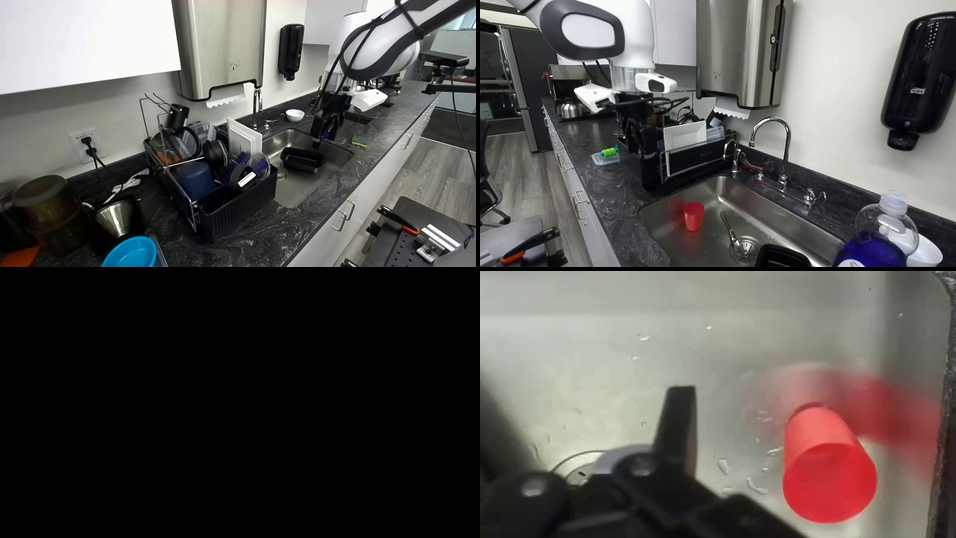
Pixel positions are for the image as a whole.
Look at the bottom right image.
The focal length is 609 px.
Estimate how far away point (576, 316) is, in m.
0.519
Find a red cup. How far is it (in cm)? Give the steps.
Location: (830, 471)
Endpoints: (830, 408), (830, 524)
Span in the image = 524 - 408 = 116 px
Physical span ~ 10.0 cm
Distance from the camera = focal length * physical span / span in the image = 609 * 10.0 / 116 = 52.5 cm
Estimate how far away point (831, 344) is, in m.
0.539
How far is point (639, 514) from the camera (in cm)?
10.5
